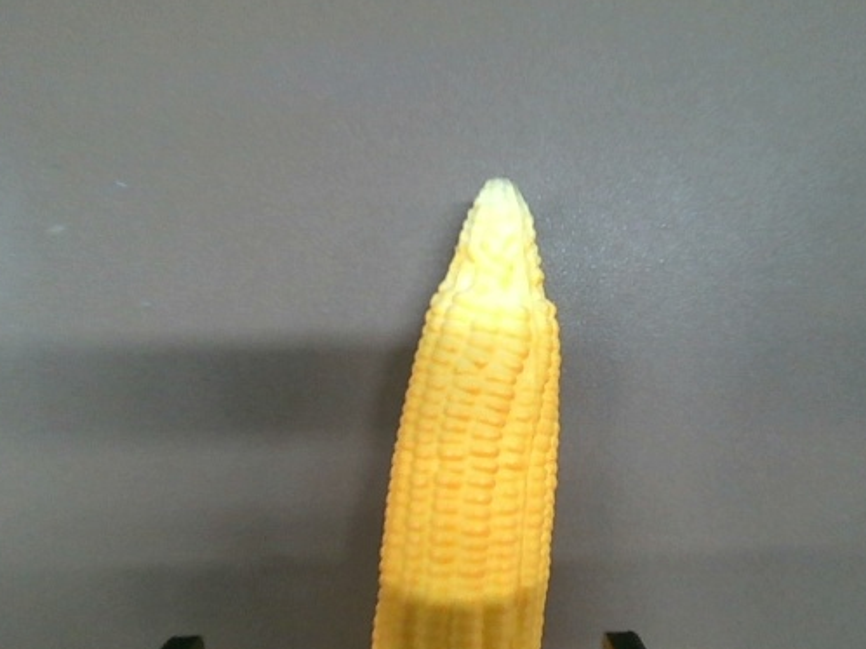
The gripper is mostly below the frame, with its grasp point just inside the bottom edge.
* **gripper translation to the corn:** 2 cm right, 4 cm up, 1 cm forward
